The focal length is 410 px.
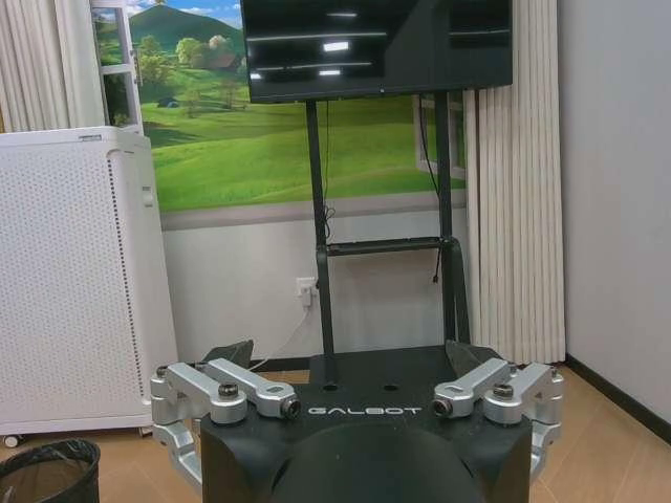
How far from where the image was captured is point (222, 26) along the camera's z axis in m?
1.70

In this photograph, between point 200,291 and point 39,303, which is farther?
point 200,291

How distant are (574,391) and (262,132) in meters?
1.61

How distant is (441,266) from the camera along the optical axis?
1745 mm

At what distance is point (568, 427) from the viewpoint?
1270mm

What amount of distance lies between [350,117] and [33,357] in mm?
1475

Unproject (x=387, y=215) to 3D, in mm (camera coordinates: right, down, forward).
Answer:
(248, -170, 1805)

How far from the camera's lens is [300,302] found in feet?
6.13

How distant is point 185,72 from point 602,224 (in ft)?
5.69

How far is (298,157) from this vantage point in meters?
1.77

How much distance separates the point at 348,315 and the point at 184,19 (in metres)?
1.45

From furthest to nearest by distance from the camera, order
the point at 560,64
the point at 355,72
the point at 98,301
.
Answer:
the point at 560,64
the point at 355,72
the point at 98,301

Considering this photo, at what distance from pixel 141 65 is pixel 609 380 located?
7.278ft

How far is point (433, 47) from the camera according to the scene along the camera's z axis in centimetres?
146.8

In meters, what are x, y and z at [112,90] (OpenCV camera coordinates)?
(-0.927, -0.697, 1.737)

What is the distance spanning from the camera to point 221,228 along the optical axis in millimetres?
1822

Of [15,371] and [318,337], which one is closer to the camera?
[15,371]

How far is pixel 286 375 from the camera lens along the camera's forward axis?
176.8 centimetres

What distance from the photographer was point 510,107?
1.60 m

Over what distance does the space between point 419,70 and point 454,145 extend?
0.38 metres

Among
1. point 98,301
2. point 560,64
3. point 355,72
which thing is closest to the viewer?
point 98,301

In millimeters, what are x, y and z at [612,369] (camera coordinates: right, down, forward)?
(1010, 414, 1459)

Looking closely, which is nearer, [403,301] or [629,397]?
[629,397]
